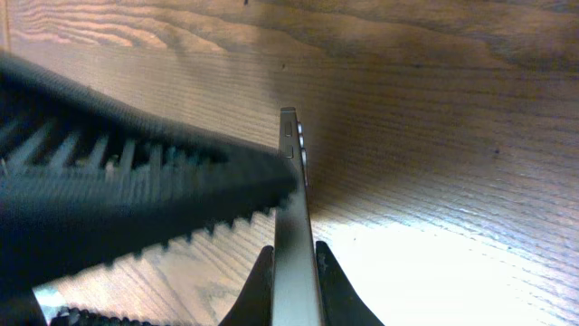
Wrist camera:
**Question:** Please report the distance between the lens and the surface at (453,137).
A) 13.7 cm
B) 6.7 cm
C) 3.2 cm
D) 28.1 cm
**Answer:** A

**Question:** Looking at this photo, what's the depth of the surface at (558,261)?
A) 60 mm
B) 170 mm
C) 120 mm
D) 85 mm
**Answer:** C

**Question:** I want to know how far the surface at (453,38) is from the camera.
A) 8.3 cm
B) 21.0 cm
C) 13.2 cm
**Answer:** C

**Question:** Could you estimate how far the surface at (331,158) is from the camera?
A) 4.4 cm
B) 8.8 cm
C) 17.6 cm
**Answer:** C

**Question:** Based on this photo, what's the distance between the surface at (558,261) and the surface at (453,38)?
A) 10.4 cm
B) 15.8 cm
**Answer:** A

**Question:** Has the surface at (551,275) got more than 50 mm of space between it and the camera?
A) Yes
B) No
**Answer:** A

